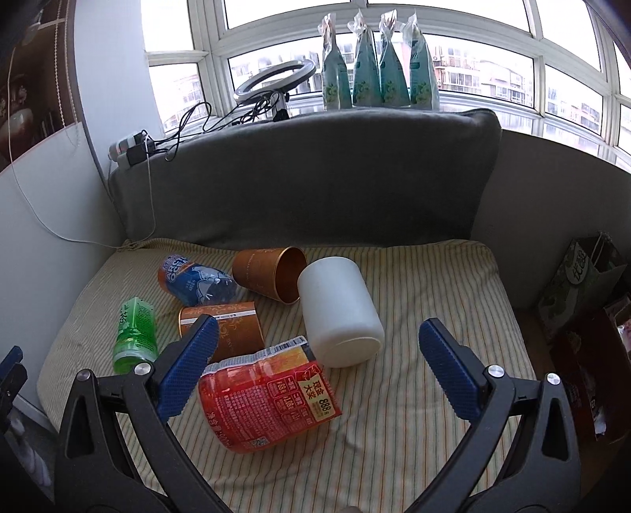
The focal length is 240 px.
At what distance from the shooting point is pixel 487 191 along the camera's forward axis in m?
0.315

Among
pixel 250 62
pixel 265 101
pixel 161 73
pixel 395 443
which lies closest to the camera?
pixel 395 443

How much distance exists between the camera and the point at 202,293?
0.262m

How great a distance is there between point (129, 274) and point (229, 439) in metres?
0.454

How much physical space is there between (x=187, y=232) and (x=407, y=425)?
50.8 centimetres

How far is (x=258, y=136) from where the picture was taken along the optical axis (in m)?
0.341

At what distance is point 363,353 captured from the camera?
207mm

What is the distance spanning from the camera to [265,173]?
14.74 inches

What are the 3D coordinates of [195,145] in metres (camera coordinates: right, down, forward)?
(-0.214, -0.183, 0.363)

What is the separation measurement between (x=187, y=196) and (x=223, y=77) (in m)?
0.884

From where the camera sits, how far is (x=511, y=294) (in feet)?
1.466

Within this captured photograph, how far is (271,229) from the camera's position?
17.15 inches

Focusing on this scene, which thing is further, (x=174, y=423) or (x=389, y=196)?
(x=389, y=196)

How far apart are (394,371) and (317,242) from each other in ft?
0.871

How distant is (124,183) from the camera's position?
438 millimetres

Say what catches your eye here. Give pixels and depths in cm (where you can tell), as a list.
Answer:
- ring light [274,81]
- grey bolster [316,178]: 36.5 cm
- green paper bag [584,276]
- striped cushion [414,276]: 29.6 cm

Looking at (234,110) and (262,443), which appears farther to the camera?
(234,110)

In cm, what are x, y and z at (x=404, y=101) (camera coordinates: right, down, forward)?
(18.0, -30.6, 41.3)
